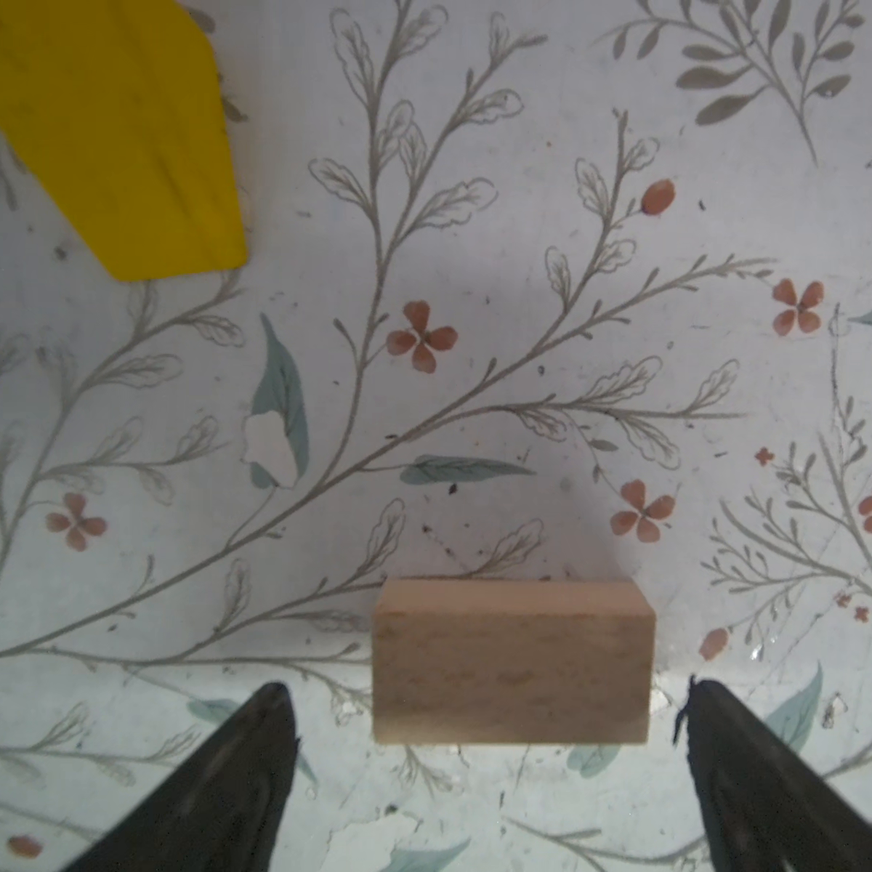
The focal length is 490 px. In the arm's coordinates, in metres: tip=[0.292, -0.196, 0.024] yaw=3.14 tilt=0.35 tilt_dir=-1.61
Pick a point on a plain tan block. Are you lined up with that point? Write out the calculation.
Plain tan block: at (513, 660)
Spot straight below the gripper: (492, 684)
Offset right in the picture ≈ 0.005 m
Offset up in the picture ≈ 0.005 m
Picture right, in the arm's axes = (cos(yaw), sin(yaw)) = (cos(3.14), sin(3.14)) = (-1.000, 0.002)
Picture up, in the arm's axes = (-sin(yaw), cos(yaw)) = (-0.002, -1.000)
Move = offset right * picture right + offset up * picture up = 0.005 * (-1.000, 0.002) + 0.005 * (-0.002, -1.000) = (-0.005, -0.005) m
Target = tip + move = (0.292, -0.196) + (-0.005, -0.005) = (0.287, -0.201) m
Length of the move = sqrt((-0.005)^2 + (-0.005)^2) = 0.007 m
Lined up (within 0.02 m)? 0.007 < 0.02, so yes
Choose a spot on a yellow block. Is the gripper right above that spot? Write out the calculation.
Yellow block: at (104, 128)
Spot straight below the gripper: (492, 684)
Offset right in the picture ≈ -0.063 m
Offset up in the picture ≈ 0.100 m
Picture right, in the arm's axes = (cos(yaw), sin(yaw)) = (cos(3.14), sin(3.14)) = (-1.000, 0.002)
Picture up, in the arm's axes = (-sin(yaw), cos(yaw)) = (-0.002, -1.000)
Move = offset right * picture right + offset up * picture up = -0.063 * (-1.000, 0.002) + 0.100 * (-0.002, -1.000) = (0.063, -0.100) m
Target = tip + move = (0.292, -0.196) + (0.063, -0.100) = (0.355, -0.296) m
Length of the move = sqrt(0.063^2 + (-0.100)^2) = 0.118 m
Lined up (within 0.02 m)? 0.118 >= 0.02, so no
